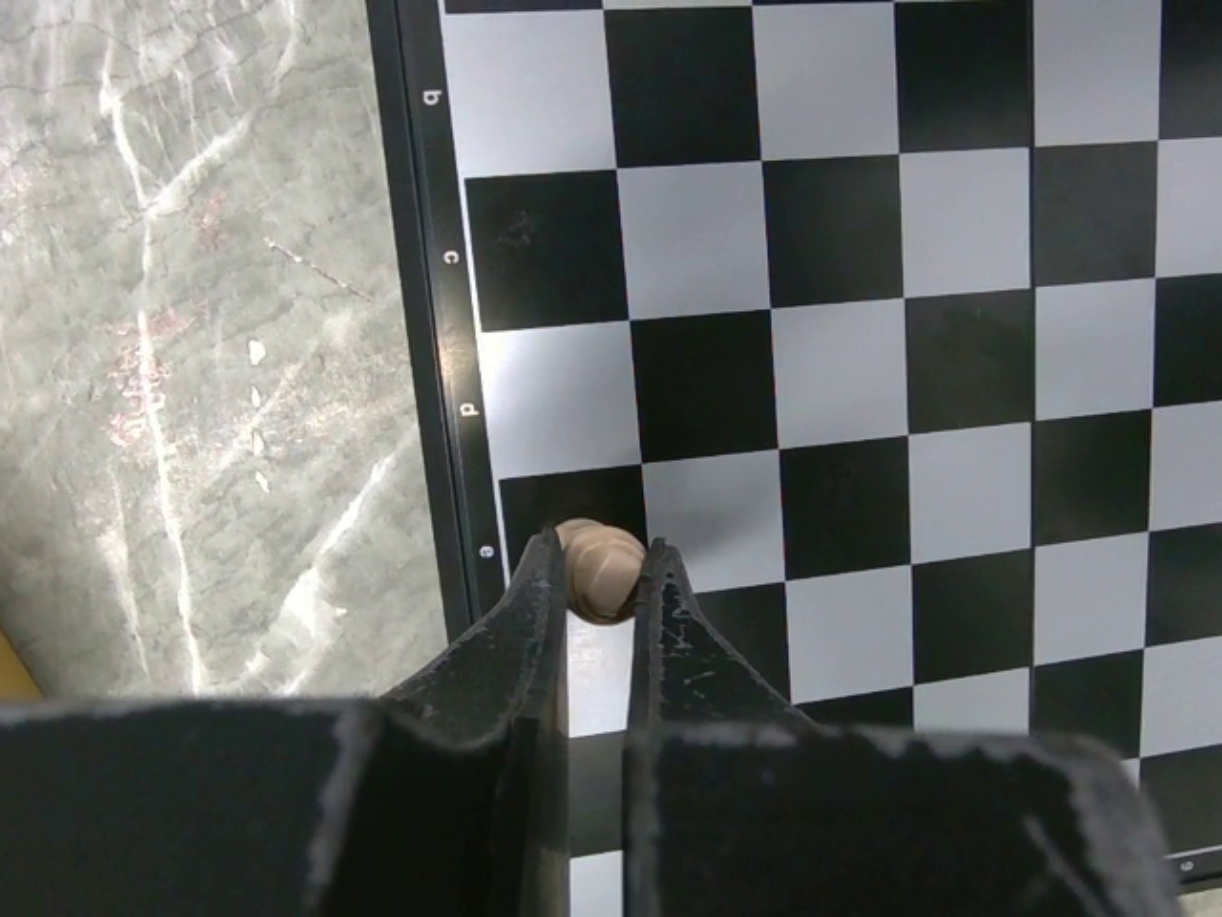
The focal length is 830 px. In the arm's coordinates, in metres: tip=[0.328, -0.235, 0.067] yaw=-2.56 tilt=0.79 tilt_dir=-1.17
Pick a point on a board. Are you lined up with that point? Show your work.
Board: at (932, 300)
Going straight down, the gripper lands at: (597, 524)
Offset right in the image ≈ 0.077 m
Offset up in the image ≈ 0.051 m
Image right, in the arm's axes = (cos(yaw), sin(yaw)) = (cos(-2.56), sin(-2.56)) = (-0.836, -0.549)
Image up, in the arm's axes = (-sin(yaw), cos(yaw)) = (0.549, -0.836)
Move = offset right × image right + offset up × image up = 0.077 × (-0.836, -0.549) + 0.051 × (0.549, -0.836) = (-0.036, -0.085) m
Goal = tip + move = (0.328, -0.235) + (-0.036, -0.085) = (0.292, -0.320) m
Length of the move = √((-0.036)² + (-0.085)²) = 0.092 m
Lined up (within 0.02 m)? 0.092 ≥ 0.02, so no
